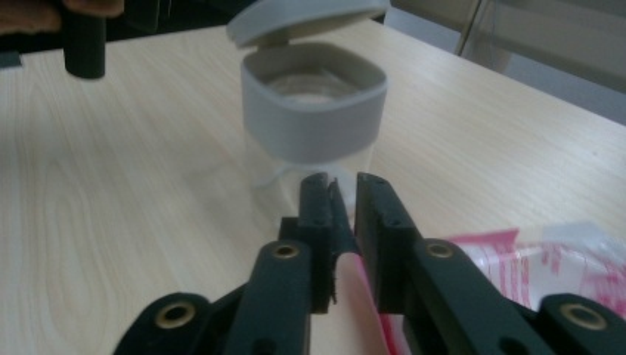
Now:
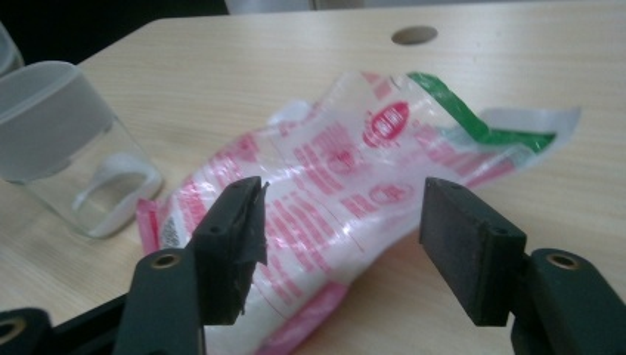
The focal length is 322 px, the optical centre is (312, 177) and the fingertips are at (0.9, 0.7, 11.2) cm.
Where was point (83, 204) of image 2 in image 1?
[274, 180]
